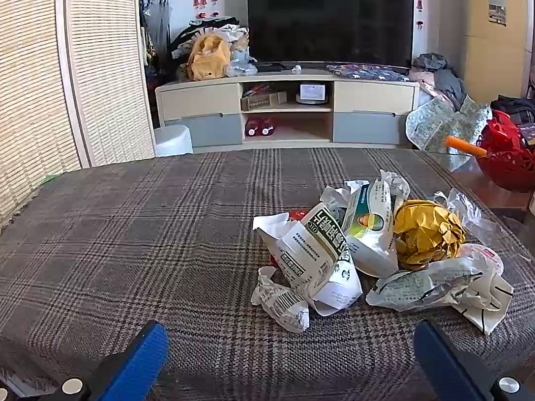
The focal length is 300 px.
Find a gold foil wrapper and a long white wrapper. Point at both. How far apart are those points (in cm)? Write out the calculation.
Gold foil wrapper: pixel (427, 232), depth ≈ 28.0 cm
Long white wrapper: pixel (310, 249), depth ≈ 29.5 cm
Difference in the image plane ≈ 11.8 cm
Depth difference = 29.5 − 28.0 = 1.5 cm
Straight-line distance = √(difference in the image plane² + depth difference²) = √(11.8² + 1.5²) = 11.9 cm
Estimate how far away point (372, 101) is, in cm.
149.7
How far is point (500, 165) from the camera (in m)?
0.483
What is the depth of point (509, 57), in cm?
126.4
